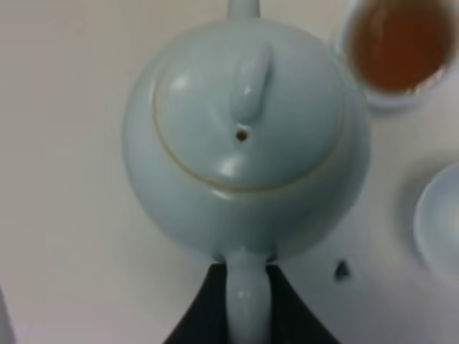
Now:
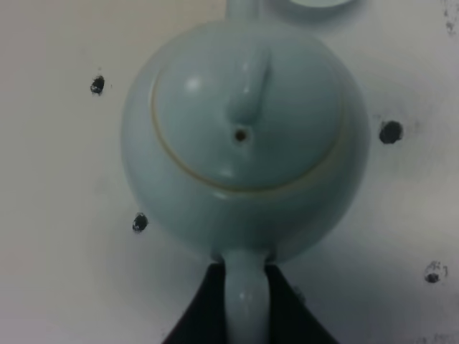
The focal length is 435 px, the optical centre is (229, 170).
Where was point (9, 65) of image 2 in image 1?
[159, 281]
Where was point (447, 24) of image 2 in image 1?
out of view
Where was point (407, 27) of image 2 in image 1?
out of view
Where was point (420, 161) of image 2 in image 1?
out of view
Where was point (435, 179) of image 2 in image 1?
out of view
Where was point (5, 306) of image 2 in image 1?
out of view
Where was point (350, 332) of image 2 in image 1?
out of view
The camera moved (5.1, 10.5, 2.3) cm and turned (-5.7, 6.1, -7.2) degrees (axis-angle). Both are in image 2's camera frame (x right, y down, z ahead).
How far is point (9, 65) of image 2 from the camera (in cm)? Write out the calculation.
In image 1: (159, 281)
Lens distortion: small
Corrected for the turn = (159, 281) rotated by (5.7, -6.1, 7.2) degrees = (102, 226)
Shift in y = 226 − 65 = 161 px
Pixels from centre = 226 − 170 = 56 px
Depth = (focal length × move down − pixels from centre × move ahead) / shift = (435 × 10.5 − 56 × 2.3) / 161 = (4567.5 − 128.8) / 161 = 4438.7 / 161 = 27.6 cm
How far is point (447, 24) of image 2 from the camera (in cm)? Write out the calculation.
In image 1: out of view, so can't triangulate
Depth ≈ 19.5 cm
